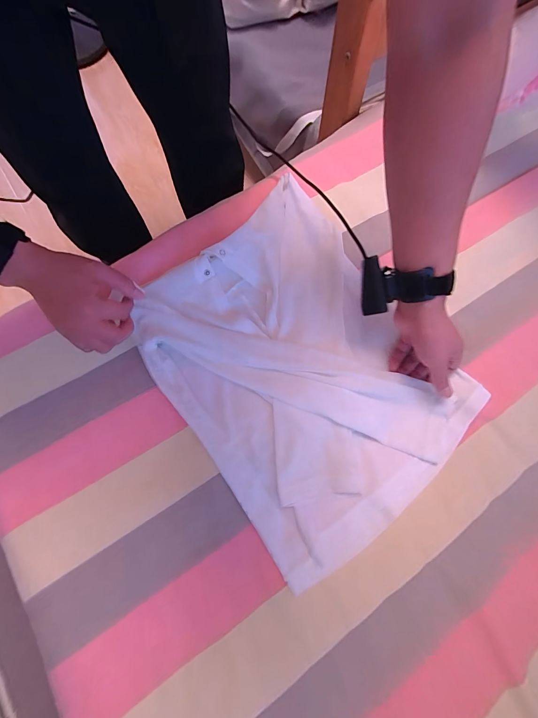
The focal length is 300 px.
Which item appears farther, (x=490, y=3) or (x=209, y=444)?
(x=209, y=444)

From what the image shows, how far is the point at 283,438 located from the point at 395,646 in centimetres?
25.4

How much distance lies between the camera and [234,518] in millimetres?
387

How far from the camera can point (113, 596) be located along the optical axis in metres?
0.350

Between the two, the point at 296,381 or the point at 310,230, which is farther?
the point at 310,230

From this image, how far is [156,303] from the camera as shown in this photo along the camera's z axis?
0.446 metres

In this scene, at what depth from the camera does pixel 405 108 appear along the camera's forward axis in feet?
0.855

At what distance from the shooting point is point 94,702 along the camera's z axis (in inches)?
12.69

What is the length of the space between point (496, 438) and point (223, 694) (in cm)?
46.4

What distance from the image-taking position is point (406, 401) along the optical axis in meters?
0.433

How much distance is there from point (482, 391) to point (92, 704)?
0.599 meters

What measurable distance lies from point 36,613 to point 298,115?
3.386 ft

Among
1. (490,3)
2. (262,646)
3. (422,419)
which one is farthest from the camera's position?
(422,419)

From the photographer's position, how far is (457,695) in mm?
349

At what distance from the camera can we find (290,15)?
75.3 cm

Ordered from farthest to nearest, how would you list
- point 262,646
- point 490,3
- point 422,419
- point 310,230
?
point 310,230 > point 422,419 > point 262,646 > point 490,3

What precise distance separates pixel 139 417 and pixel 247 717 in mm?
351

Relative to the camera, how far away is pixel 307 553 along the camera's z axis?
0.371 meters

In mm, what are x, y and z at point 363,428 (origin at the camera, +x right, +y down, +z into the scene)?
(132, 97, 422)

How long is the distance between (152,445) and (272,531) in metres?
0.197

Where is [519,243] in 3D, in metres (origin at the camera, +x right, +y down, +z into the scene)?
(0.437, -0.201, 0.523)

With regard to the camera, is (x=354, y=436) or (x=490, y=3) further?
(x=354, y=436)

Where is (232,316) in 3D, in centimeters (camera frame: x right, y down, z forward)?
(-5.6, -6.6, 46.4)
